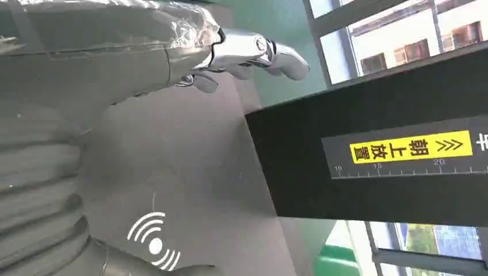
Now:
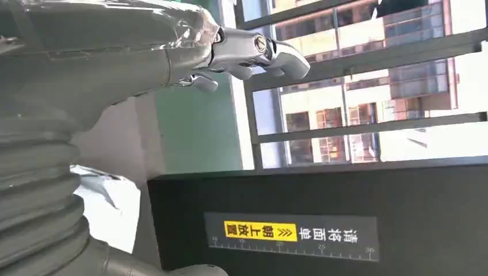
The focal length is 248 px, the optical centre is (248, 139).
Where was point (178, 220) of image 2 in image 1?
[287, 154]
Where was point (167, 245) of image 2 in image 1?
[277, 184]
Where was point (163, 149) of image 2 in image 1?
[254, 82]
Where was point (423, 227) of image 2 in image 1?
out of view
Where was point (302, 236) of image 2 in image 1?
[483, 146]
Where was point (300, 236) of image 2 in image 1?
[479, 147]
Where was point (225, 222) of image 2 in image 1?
[352, 146]
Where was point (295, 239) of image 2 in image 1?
[469, 152]
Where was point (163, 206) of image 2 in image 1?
[268, 141]
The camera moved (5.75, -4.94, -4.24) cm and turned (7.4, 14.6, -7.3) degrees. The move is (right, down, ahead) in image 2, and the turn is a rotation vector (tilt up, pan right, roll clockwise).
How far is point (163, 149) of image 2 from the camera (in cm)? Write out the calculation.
Same point in image 1: (254, 82)
Lens distortion: small
With the camera's turn undone = (254, 82) rotated by (-7.4, -14.6, 7.3) degrees = (196, 111)
Parallax in y = 111 - 149 = -38 px
Pixels from centre = 111 - 139 = -28 px
Depth = (focal length · move down - pixels from centre · move ahead) / parallax = (248 · (-4.94) - (-28) · (-4.24)) / (-38) = (-1225.12 - 118.72) / (-38) = -1343.84 / (-38) = 35.4 cm
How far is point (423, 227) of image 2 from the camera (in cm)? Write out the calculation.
Same point in image 1: out of view, so can't triangulate
Estimated depth ≈ 20.1 cm
